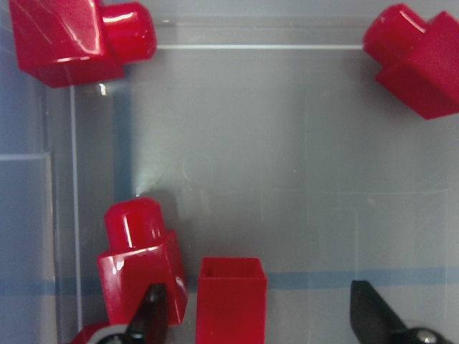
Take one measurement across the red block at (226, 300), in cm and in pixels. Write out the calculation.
True span ≈ 3.0 cm
Opposite edges: (197, 300), (265, 301)
Apparent span = √((265 - 197)² + (301 - 300)²) = 68 px
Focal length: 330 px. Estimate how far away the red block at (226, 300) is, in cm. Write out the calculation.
Depth = focal length · true span / apparent span = 330 · 3.0 / 68 = 14.6 cm
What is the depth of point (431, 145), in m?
0.192
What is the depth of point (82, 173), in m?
0.181
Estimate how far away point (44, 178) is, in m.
0.179
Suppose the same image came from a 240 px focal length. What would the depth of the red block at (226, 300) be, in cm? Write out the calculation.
Depth = focal length · true span / apparent span = 240 · 3.0 / 68 = 10.6 cm
